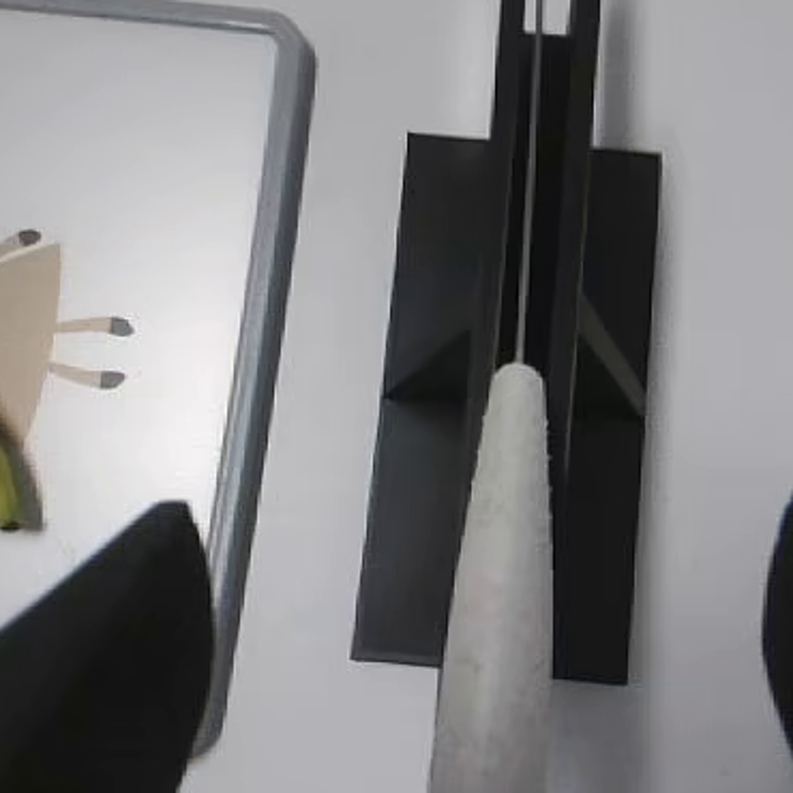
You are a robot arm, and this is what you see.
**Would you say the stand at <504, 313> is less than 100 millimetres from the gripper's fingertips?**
Yes.

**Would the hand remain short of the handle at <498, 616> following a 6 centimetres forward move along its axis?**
No.

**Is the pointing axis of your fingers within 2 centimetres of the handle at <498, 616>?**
No.

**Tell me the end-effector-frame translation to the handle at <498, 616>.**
Right: 1 millimetre, down: 33 millimetres and forward: 35 millimetres.

